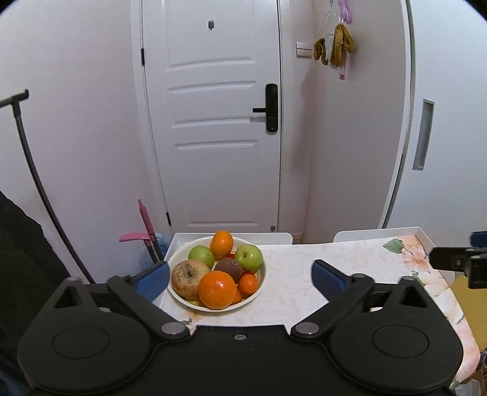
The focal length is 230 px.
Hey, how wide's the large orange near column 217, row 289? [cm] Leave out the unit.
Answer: 6.1
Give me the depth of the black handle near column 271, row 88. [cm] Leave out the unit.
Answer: 109.5
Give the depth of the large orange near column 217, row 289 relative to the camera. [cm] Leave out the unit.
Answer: 33.6
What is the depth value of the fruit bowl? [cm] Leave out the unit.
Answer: 47.6
